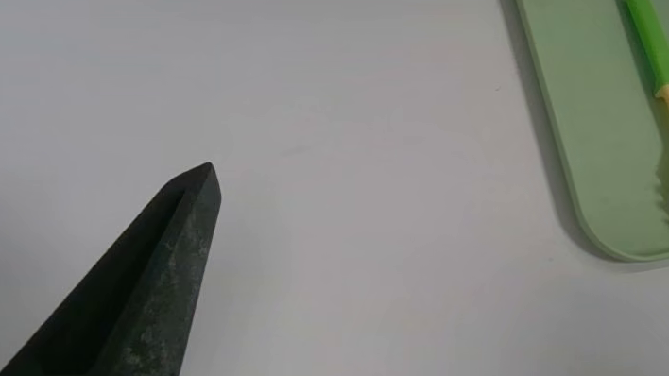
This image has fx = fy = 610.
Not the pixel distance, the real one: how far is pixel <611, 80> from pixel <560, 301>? Roughly 14.2 centimetres.
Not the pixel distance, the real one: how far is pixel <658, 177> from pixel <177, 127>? Roughly 27.3 centimetres.
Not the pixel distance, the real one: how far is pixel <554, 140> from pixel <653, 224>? Roughly 7.3 centimetres.
